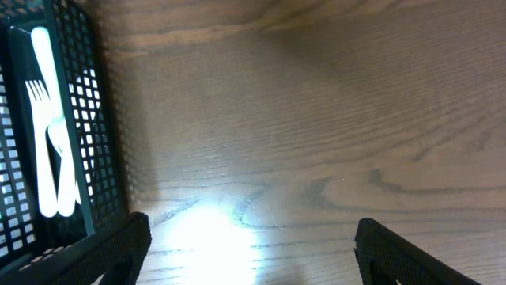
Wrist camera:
For alignment with the black basket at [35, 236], how should the TCP move across and up or down in its own frame, in m? Reply in plain English. It needs 0.249 meters left and 0.151 meters down.
